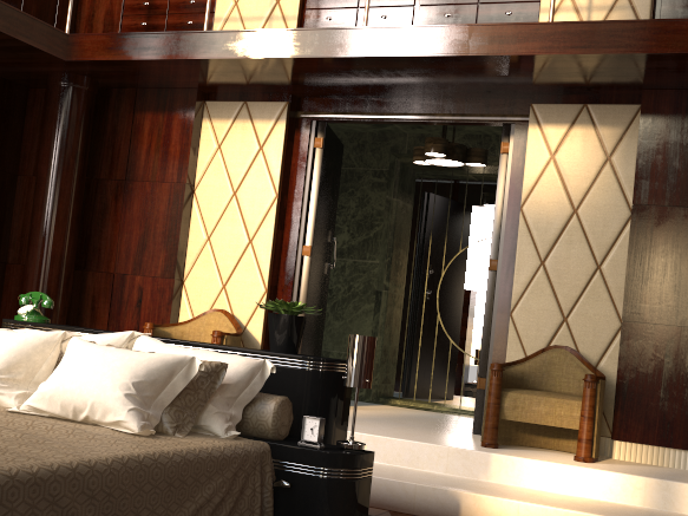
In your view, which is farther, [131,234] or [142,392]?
[131,234]

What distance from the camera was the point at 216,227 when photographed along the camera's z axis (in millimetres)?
6550

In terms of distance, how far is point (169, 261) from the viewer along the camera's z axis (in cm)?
654

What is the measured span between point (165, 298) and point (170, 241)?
1.18ft

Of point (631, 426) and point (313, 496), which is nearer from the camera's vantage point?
point (313, 496)

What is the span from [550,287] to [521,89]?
1101 mm

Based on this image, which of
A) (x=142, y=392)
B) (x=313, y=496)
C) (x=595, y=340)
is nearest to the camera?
(x=142, y=392)

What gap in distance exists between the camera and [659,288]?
5.43 meters

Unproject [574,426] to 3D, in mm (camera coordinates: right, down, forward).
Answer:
(1118, 822, 5169)

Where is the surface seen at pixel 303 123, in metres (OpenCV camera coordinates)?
(-0.25, -0.84, 6.55)

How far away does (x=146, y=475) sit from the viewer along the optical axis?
109 inches

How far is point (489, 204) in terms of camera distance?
789 centimetres

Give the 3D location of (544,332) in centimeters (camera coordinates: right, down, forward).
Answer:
(108, 40, 572)

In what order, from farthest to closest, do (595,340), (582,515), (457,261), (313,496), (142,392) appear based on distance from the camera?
(457,261), (595,340), (582,515), (313,496), (142,392)

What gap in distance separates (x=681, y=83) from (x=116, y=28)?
372 centimetres

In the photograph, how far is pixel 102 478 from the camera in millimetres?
2581

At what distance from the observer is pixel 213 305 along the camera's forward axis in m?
6.51

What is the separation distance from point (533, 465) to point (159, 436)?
230 centimetres

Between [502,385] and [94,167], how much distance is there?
122 inches

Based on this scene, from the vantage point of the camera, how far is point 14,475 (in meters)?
2.29

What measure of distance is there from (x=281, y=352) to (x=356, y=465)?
1.97 feet

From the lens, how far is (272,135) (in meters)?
6.48

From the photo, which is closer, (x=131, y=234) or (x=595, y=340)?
(x=595, y=340)
